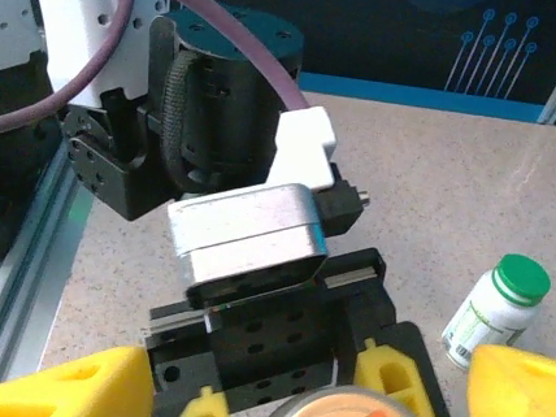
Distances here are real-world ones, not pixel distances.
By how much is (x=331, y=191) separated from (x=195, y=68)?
0.275 ft

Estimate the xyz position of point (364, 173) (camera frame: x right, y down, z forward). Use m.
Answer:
(0.104, -0.043, 0.608)

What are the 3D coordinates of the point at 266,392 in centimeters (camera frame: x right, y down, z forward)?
(-0.5, 8.0, 22.4)

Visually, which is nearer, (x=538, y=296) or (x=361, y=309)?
(x=361, y=309)

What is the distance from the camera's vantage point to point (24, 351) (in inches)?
15.25

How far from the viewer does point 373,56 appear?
0.772 meters

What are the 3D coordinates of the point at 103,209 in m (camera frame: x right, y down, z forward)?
(-0.167, 0.001, 0.495)

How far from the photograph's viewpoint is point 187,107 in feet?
0.705

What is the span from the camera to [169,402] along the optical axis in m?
0.174

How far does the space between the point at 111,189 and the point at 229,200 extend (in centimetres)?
15.3

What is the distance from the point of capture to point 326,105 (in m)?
0.705

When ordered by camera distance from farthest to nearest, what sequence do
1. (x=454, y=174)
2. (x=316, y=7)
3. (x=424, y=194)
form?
1. (x=316, y=7)
2. (x=454, y=174)
3. (x=424, y=194)

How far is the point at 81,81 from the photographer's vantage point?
25.1cm

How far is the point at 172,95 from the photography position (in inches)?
8.29

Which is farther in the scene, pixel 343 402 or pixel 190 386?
pixel 190 386

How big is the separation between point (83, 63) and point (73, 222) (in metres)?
0.263

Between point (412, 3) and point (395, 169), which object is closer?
point (395, 169)

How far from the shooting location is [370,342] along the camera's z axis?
0.187m

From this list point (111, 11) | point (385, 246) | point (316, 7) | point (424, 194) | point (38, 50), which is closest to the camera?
point (111, 11)

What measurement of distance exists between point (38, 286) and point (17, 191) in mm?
101

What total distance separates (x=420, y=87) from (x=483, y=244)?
35.7cm

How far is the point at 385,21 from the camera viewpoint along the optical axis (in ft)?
2.401

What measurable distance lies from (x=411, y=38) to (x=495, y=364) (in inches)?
29.45
